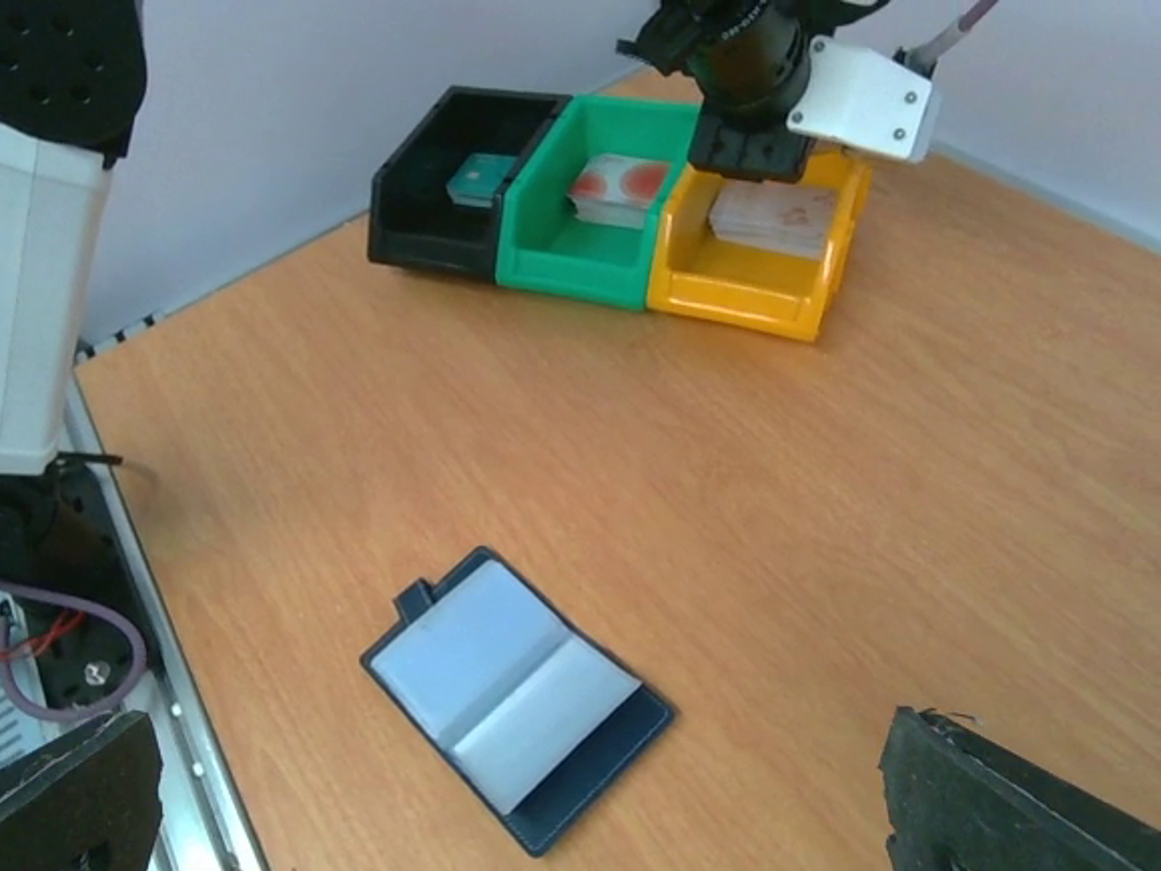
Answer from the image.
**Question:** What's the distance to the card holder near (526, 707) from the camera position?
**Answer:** The camera is separated from the card holder near (526, 707) by 42.1 centimetres.

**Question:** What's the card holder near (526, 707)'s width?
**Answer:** The width of the card holder near (526, 707) is 10.1 centimetres.

